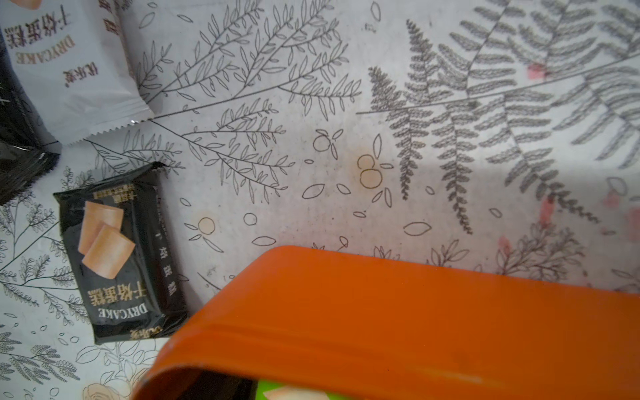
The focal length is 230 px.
To center on the black packet located at x=136, y=306, the arm must translate left.
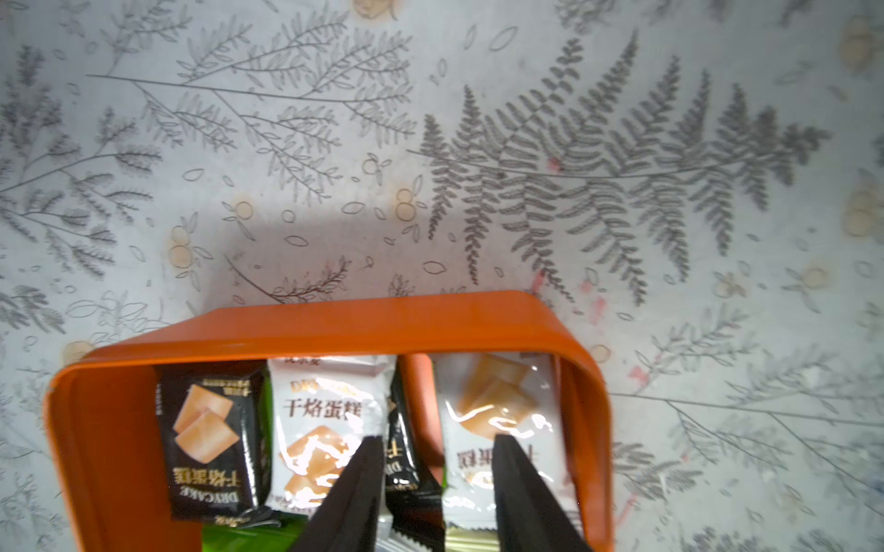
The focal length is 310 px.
To center on the orange storage box located at x=102, y=428, the arm must translate left.
